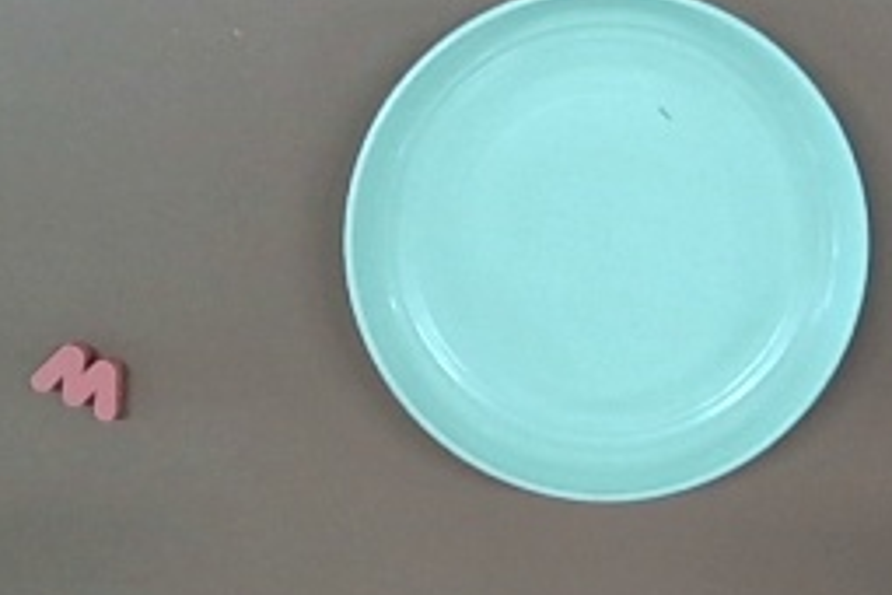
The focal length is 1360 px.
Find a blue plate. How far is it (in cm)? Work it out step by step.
Location: (610, 229)
Edges: (344, 241), (865, 241)
Apparent size = 865 - 344 = 521 px
True size ≈ 19.8 cm
Depth = focal length * true size / apparent size = 1360 * 19.8 / 521 = 51.7 cm
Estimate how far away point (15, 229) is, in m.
0.536
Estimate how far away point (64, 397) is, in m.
0.549
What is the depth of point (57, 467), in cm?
55.6
